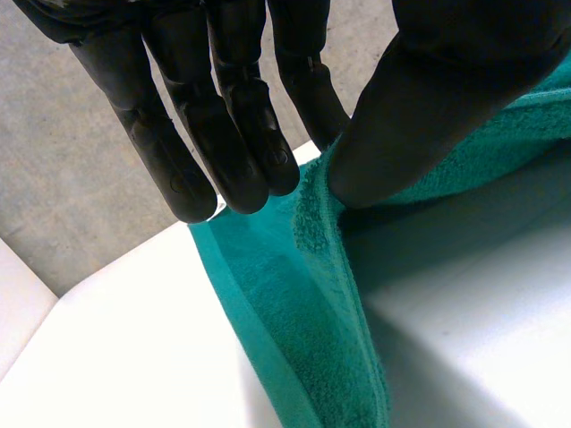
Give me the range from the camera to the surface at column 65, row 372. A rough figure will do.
around 35 cm
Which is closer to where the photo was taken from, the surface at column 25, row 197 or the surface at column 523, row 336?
the surface at column 523, row 336
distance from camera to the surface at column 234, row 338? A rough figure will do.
around 25 cm
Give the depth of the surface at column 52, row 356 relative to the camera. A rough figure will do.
around 41 cm
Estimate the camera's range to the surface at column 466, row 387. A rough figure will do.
around 14 cm
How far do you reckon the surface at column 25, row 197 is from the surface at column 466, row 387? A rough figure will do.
around 71 cm
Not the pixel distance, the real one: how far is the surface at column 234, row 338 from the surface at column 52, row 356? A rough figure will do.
around 30 cm
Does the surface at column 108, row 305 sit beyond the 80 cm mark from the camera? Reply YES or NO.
NO
